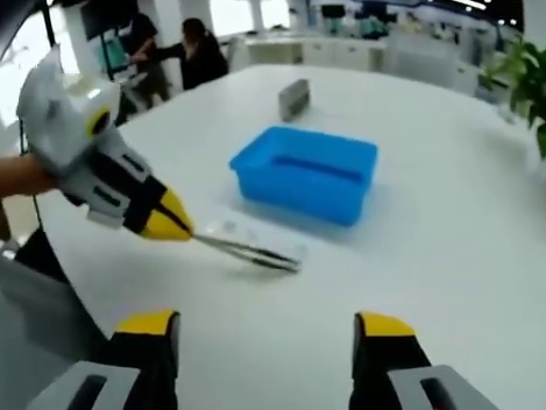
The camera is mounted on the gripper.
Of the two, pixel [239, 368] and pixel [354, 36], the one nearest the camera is pixel [239, 368].
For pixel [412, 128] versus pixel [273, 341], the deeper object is pixel [412, 128].
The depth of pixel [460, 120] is 49.5 centimetres.
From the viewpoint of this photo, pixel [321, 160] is 35.9 centimetres away.
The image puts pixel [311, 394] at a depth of 15.1 centimetres.
